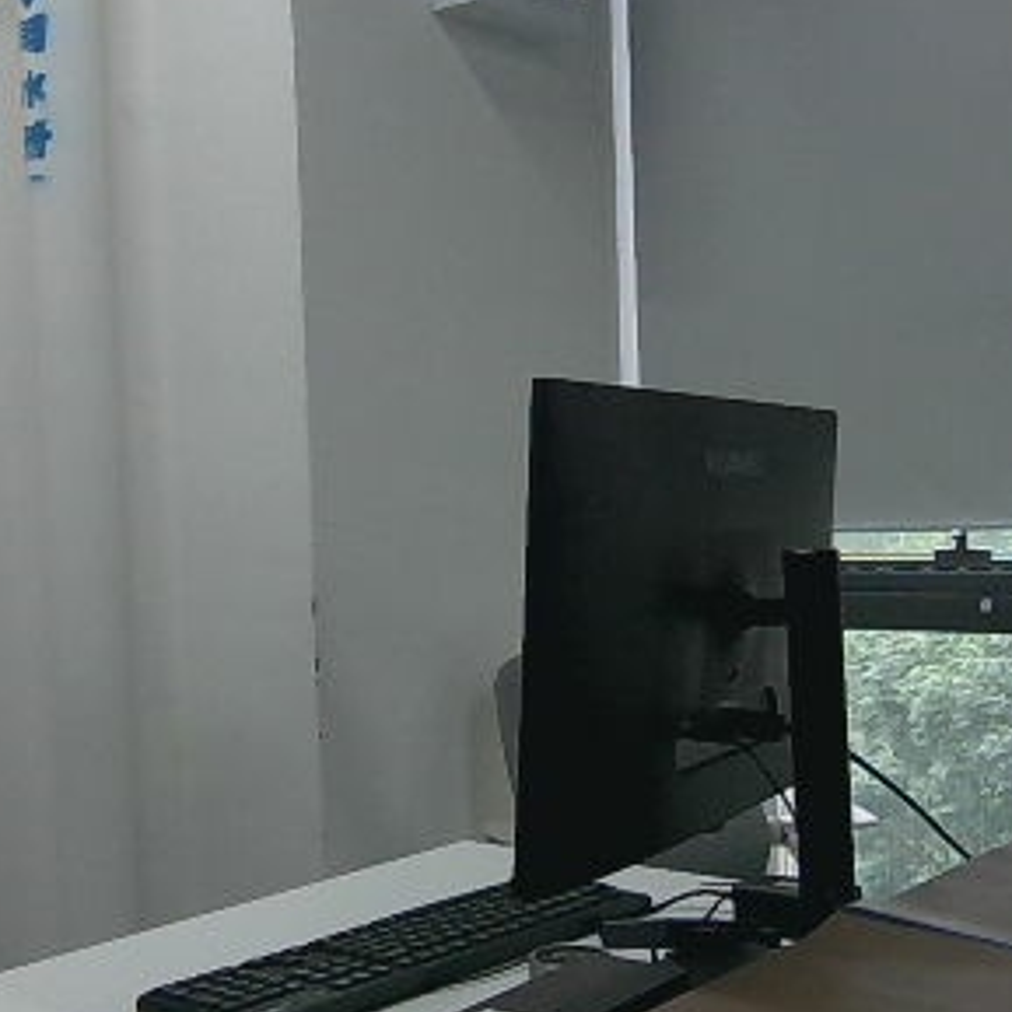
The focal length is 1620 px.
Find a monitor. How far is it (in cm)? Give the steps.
Pixel: (681, 593)
Edge pixels: (685, 838), (703, 397)
Span in the image = sqrt((703 - 685)^2 + (838 - 397)^2) = 441 px
Real span ≈ 31.2 cm
Depth = focal length * real span / span in the image = 1620 * 31.2 / 441 = 114.6 cm
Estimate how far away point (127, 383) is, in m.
2.488
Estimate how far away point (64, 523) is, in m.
2.455
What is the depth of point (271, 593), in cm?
236.7
